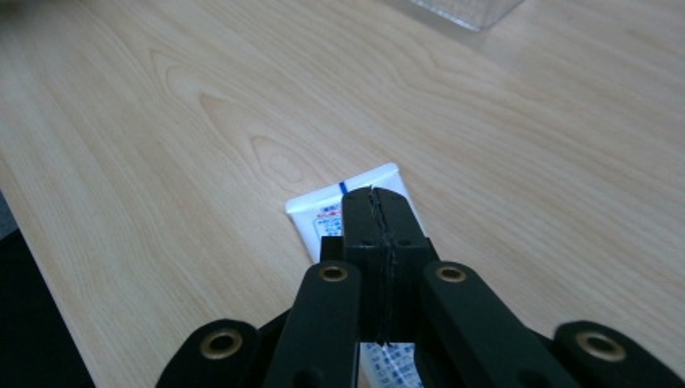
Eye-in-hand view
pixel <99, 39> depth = 27.9 cm
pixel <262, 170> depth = 20.1 cm
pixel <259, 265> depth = 17.3 cm
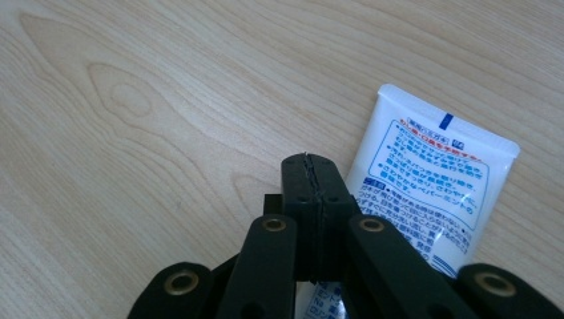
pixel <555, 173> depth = 12.2 cm
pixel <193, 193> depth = 12.4 cm
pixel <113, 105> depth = 13.8 cm
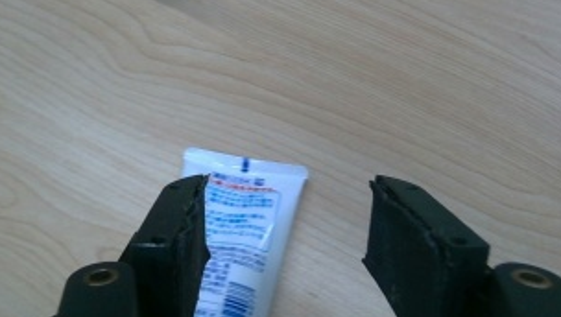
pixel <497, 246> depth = 19.0 cm
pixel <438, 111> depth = 22.2 cm
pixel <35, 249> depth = 18.1 cm
